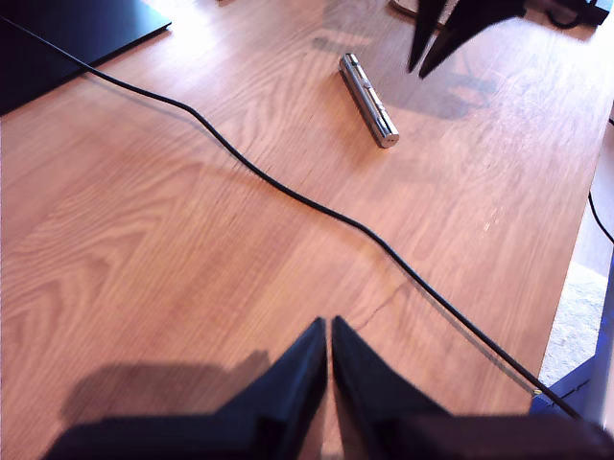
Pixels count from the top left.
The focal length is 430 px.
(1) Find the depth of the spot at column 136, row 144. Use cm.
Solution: 34.7
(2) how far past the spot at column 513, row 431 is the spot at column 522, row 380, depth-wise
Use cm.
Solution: 22.4
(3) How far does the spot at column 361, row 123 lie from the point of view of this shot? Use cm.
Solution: 38.9
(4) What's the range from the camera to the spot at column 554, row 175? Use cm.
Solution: 38.2
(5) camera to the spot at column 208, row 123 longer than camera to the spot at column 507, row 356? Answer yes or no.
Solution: yes
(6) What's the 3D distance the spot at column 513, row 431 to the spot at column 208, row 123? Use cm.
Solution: 34.8
